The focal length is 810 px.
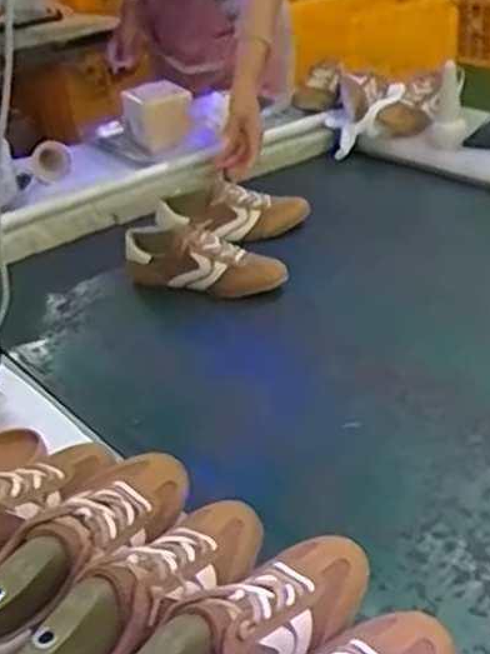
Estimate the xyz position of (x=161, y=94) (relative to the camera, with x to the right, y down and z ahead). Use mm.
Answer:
(-160, -450, 1633)

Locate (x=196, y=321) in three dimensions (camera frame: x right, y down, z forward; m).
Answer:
(-0.066, -0.006, 1.122)

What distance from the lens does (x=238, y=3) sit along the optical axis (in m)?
1.70

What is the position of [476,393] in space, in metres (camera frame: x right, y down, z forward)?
(0.275, 0.078, 0.947)

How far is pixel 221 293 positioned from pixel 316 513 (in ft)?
1.59

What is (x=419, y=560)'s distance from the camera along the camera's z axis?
0.70m

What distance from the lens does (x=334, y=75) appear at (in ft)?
5.69

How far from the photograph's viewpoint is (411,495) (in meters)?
0.78

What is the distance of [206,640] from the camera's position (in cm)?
49.5

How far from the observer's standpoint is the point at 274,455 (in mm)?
847

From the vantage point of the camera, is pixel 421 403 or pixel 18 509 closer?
pixel 18 509

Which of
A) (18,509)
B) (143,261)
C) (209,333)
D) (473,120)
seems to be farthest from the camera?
(473,120)

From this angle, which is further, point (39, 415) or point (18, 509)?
point (39, 415)

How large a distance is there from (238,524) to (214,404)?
0.29m

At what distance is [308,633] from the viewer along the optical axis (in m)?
0.54

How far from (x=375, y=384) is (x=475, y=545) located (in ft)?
0.95

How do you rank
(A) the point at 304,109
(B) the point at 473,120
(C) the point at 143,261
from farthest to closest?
(A) the point at 304,109
(B) the point at 473,120
(C) the point at 143,261

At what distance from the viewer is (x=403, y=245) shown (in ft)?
4.50

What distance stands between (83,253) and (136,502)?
852mm

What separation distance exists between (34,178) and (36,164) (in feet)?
0.22

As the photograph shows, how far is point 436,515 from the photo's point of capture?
2.453ft

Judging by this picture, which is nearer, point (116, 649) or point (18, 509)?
point (116, 649)

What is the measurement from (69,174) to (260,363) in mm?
725
